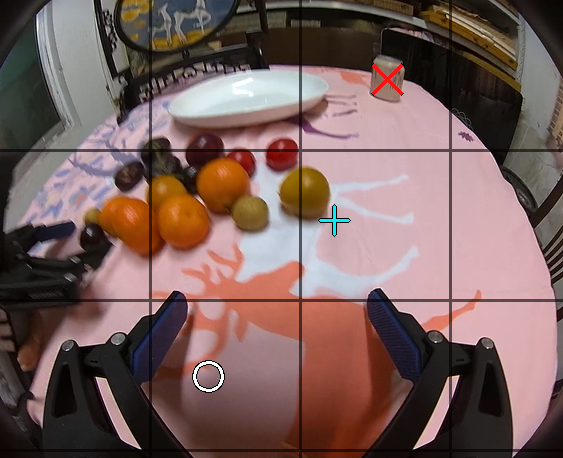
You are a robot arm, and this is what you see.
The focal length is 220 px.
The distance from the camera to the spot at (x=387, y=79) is 0.295 metres.
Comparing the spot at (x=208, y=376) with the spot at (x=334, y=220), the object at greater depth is the spot at (x=334, y=220).
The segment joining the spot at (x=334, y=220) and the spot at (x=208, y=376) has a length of 0.136 metres.
